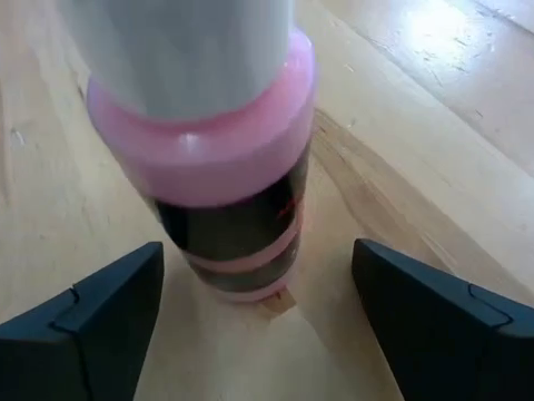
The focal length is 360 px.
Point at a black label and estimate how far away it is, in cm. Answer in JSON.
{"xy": [220, 233], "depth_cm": 6.1}
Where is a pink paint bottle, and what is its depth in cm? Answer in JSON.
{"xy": [224, 155], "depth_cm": 4.7}
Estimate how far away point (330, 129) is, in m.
0.115
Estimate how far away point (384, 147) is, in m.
0.110
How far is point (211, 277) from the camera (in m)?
0.079
